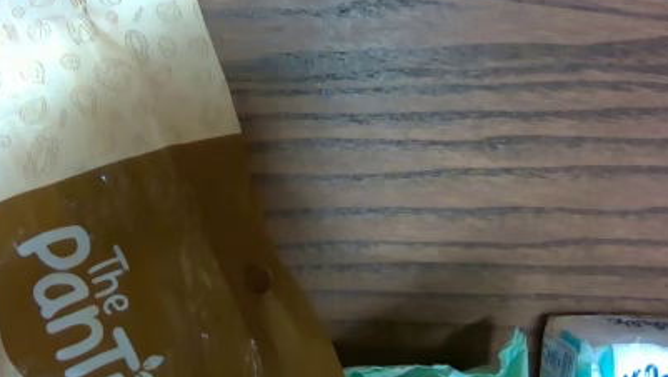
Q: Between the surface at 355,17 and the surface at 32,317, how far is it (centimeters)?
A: ~10.9 cm.
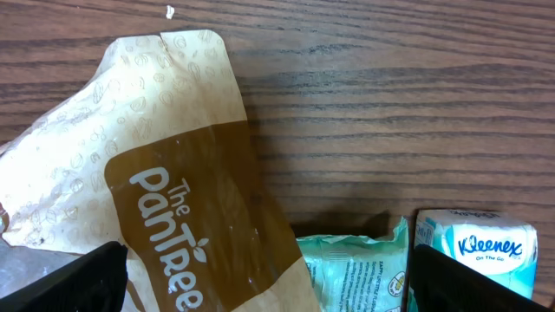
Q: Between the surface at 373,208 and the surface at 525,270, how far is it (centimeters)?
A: ~7.5 cm.
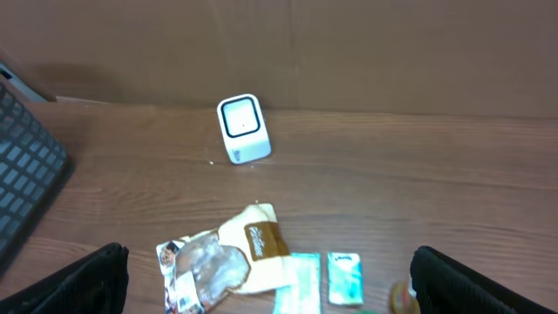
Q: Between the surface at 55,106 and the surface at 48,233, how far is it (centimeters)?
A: ~42.0 cm.
